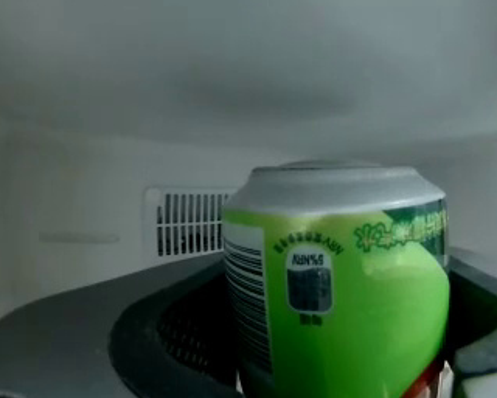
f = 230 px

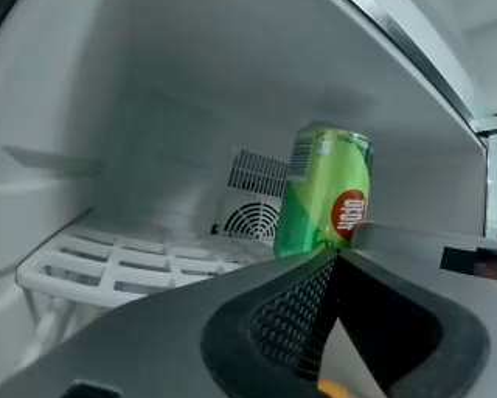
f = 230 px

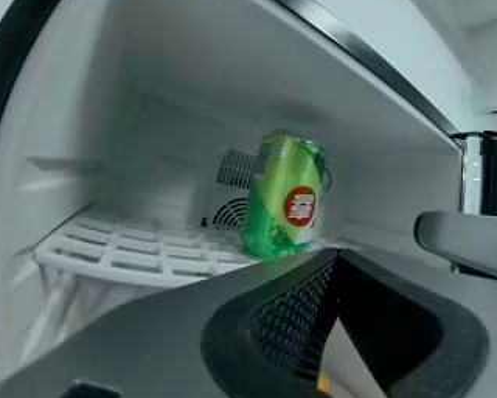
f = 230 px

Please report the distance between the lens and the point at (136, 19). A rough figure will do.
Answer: Looks like 13 centimetres.
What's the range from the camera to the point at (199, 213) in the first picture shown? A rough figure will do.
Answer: Somewhere near 20 centimetres.
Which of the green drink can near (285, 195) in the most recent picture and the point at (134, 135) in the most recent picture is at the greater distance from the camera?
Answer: Probably the point at (134, 135) in the most recent picture.
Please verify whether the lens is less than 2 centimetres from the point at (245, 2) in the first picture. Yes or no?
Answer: no
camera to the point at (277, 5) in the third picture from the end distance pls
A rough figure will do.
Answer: I'd say 3 centimetres.
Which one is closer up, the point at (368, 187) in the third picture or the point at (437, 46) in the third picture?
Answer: The point at (368, 187) in the third picture, I think.
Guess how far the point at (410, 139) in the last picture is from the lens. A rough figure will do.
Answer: Its depth is about 21 centimetres.
